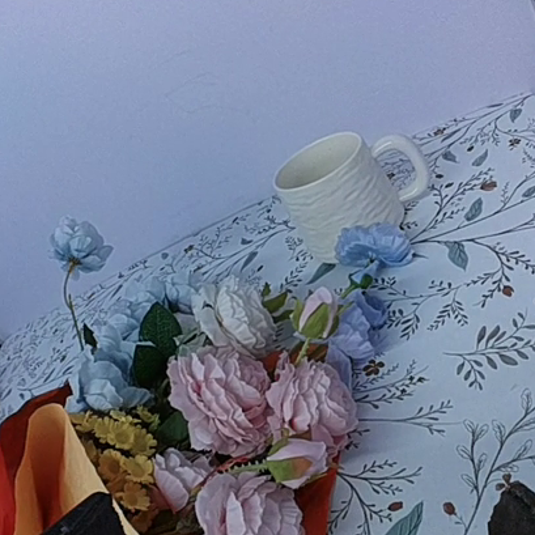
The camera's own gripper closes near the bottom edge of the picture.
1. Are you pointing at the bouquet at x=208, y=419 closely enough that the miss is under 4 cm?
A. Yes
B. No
B.
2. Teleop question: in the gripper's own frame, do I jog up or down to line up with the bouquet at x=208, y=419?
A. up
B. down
B.
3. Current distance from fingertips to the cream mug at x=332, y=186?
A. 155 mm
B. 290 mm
B.
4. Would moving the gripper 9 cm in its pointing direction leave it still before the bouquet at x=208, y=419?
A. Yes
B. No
A.
